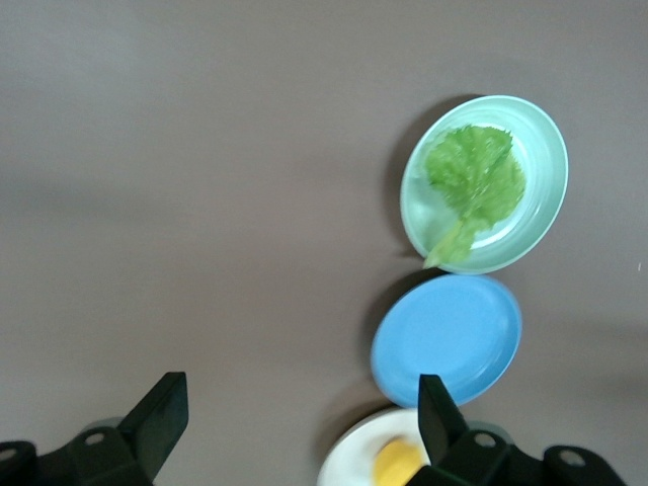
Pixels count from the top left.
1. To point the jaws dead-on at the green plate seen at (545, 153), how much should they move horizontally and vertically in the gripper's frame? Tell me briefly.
Go 25.8 centimeters right and 14.4 centimeters up.
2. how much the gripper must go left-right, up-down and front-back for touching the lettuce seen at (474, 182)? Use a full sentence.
Move the gripper 17.4 centimeters right, 11.0 centimeters up and 28.4 centimeters forward.
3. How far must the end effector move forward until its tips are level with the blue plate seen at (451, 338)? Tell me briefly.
Approx. 34.3 centimeters.
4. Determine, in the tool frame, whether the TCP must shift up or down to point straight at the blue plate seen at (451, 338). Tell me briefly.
It's down in the gripper's frame.
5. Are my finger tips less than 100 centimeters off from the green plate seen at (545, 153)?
Yes.
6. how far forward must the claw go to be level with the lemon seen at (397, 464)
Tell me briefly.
Estimated 33.6 centimeters.
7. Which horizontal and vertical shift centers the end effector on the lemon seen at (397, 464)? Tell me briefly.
Jog 10.3 centimeters right and 25.8 centimeters down.
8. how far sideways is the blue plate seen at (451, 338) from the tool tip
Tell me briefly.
It comes to 17.2 centimeters right.
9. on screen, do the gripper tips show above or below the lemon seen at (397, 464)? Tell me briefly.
The gripper tips appear above the lemon seen at (397, 464) in the image.
